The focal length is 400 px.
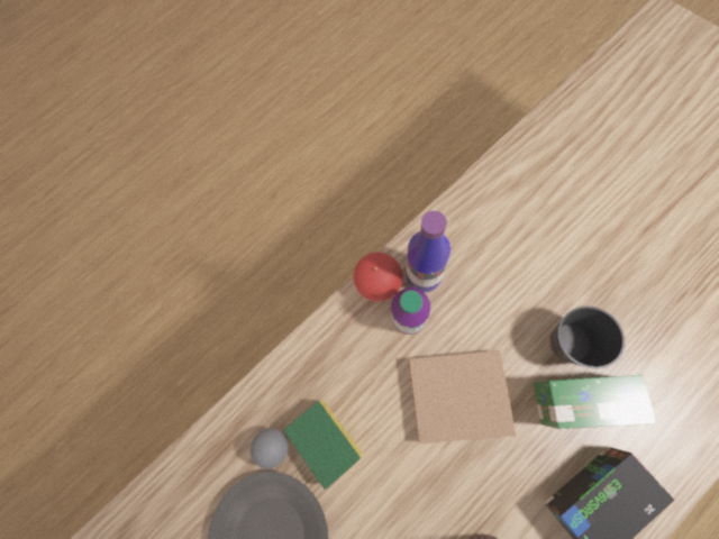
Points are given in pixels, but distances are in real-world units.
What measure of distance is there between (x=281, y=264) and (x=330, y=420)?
3.108 feet

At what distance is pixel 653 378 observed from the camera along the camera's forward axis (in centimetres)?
61.2

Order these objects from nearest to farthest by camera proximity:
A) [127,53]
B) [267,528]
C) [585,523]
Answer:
[585,523] < [267,528] < [127,53]

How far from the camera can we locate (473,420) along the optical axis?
595 millimetres

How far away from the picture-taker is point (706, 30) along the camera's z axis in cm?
77.7

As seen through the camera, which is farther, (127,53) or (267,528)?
(127,53)

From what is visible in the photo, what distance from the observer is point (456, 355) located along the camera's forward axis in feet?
2.046

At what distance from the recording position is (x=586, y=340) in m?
0.634

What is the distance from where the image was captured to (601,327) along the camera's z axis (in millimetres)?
600

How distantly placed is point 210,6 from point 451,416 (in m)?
2.122

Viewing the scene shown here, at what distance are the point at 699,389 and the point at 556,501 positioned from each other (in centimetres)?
27.7

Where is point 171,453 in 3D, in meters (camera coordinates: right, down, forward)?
(-0.304, 0.297, 0.653)

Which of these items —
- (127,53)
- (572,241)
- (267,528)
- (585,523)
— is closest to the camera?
(585,523)

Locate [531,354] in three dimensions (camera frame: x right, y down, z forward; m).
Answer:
(0.273, 0.134, 0.640)

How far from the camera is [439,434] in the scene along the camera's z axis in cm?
59.4

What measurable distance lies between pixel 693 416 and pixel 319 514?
56.7cm

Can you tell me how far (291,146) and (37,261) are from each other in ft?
3.609

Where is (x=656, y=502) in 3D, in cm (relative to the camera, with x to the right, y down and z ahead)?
(37.7, 29.6, 51.2)

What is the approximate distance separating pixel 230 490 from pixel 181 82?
175.2 centimetres

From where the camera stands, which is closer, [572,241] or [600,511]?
[600,511]

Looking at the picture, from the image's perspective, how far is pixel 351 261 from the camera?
1463 mm

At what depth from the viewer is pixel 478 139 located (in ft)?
5.090

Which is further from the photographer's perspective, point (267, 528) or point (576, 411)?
point (267, 528)
